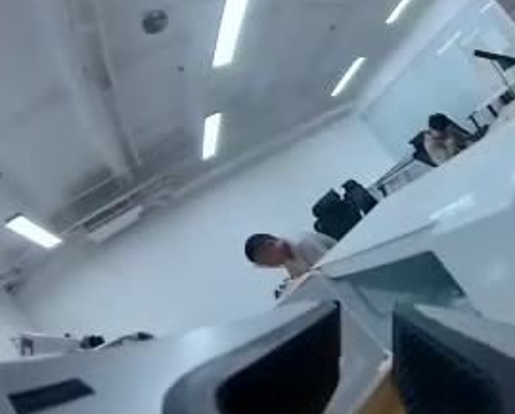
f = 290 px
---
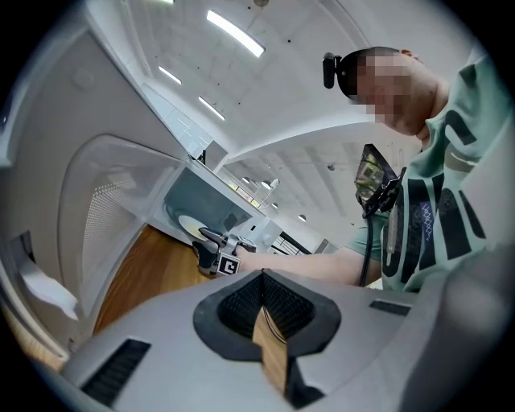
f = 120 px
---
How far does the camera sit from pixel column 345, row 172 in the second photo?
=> 3.14 meters
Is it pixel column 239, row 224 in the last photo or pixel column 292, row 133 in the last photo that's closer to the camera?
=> Pixel column 239, row 224 in the last photo
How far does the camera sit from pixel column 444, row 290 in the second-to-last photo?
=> 0.49 meters
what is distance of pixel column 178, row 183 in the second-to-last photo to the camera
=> 5.12 meters
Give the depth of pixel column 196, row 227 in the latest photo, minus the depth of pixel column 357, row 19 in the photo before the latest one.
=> -4.14 meters
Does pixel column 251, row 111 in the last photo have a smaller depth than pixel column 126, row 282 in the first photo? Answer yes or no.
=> Yes
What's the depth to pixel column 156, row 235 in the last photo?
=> 0.29 meters
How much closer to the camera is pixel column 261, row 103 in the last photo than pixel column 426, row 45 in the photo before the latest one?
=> 1.32 meters
